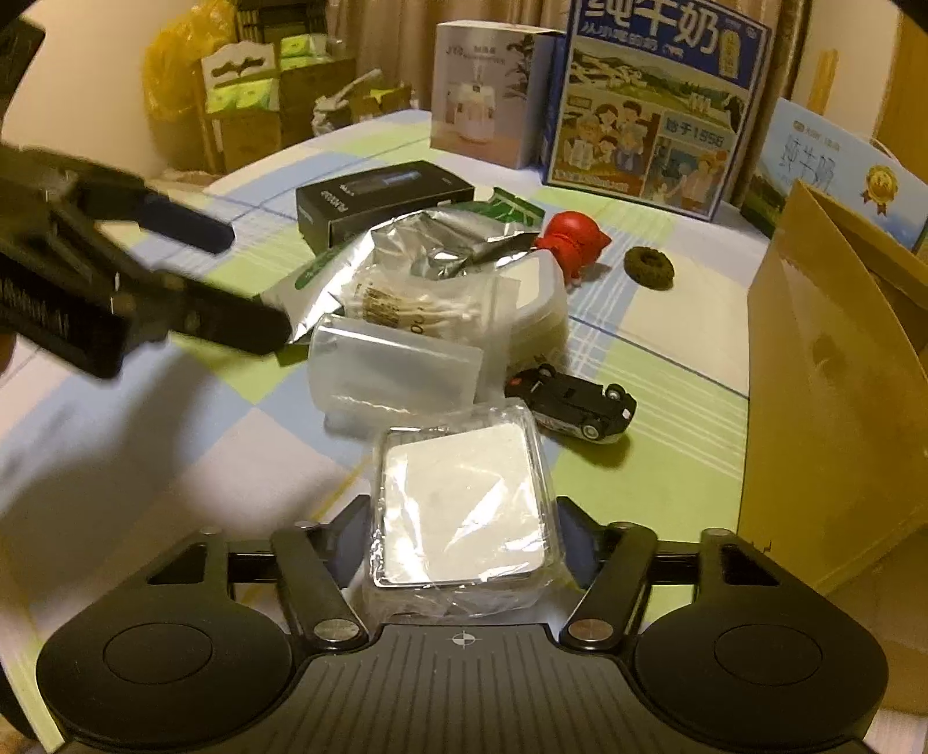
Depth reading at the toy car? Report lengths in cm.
Roughly 20.2 cm.
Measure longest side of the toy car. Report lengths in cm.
Roughly 6.2 cm.
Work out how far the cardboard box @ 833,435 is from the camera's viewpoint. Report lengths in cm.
Roughly 11.6 cm.
